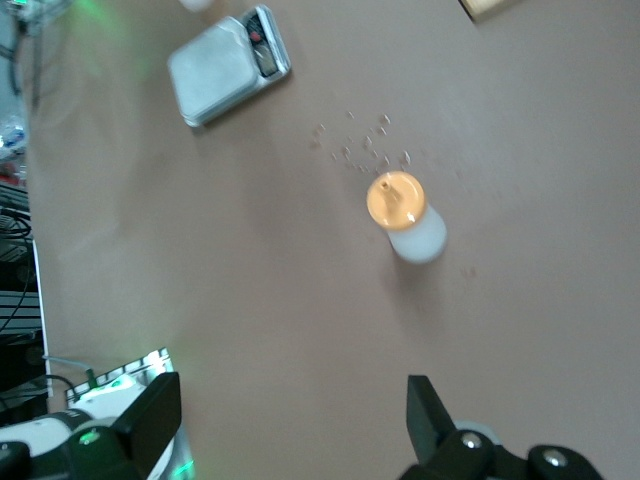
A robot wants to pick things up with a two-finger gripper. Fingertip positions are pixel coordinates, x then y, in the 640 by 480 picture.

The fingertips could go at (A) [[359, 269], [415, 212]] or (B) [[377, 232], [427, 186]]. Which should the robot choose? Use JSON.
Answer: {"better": "B", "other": "finger_hits_object"}

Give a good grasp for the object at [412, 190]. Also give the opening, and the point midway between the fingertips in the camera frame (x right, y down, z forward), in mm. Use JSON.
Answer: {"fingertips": [[369, 231], [435, 188]], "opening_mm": 73, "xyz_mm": [76, -30, 372]}

